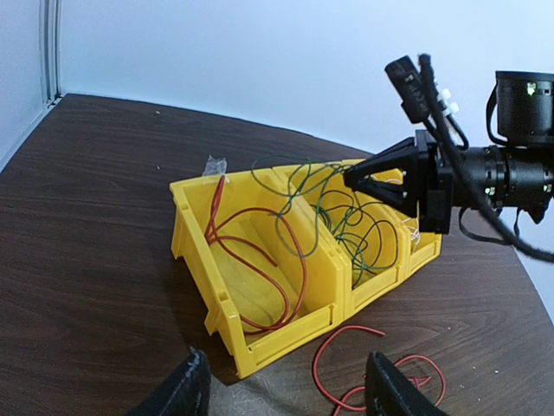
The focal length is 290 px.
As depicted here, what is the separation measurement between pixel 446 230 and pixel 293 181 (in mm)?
180

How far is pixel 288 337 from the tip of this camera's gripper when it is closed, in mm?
153

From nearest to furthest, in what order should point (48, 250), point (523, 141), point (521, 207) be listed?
point (523, 141) < point (521, 207) < point (48, 250)

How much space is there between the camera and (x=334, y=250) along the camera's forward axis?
0.896 feet

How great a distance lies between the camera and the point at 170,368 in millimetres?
217

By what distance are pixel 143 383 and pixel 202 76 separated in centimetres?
50.6

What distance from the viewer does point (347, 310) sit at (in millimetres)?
277

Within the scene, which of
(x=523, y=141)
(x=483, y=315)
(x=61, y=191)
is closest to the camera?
(x=523, y=141)

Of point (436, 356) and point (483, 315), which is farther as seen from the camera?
point (483, 315)

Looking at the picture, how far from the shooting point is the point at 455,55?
506 millimetres

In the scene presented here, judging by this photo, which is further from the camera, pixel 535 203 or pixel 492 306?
pixel 492 306

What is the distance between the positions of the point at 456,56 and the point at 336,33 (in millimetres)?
293

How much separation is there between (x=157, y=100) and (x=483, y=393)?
29.72 inches

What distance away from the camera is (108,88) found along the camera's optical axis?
0.470 meters

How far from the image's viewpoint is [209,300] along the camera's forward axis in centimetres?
24.8

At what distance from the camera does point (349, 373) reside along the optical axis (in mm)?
271

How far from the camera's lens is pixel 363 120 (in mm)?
616

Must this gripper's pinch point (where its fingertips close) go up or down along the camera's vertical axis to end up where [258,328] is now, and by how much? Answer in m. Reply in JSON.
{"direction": "down", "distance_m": 0.056}

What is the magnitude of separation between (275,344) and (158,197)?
0.755ft

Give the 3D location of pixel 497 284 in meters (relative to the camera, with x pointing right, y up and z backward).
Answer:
(0.444, -0.142, -0.484)

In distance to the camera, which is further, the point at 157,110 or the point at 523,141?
the point at 157,110

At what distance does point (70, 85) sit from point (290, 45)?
451 millimetres

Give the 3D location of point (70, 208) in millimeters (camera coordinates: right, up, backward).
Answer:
(-252, 10, -280)

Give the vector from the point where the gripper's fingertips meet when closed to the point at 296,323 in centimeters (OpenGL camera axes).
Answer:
(1.0, -4.1, -15.1)

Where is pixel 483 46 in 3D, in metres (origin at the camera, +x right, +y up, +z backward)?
(0.461, 0.393, -0.485)

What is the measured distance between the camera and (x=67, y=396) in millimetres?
161

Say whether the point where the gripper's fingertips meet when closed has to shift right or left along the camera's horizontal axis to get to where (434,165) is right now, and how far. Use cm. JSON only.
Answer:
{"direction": "right", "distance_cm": 12.8}
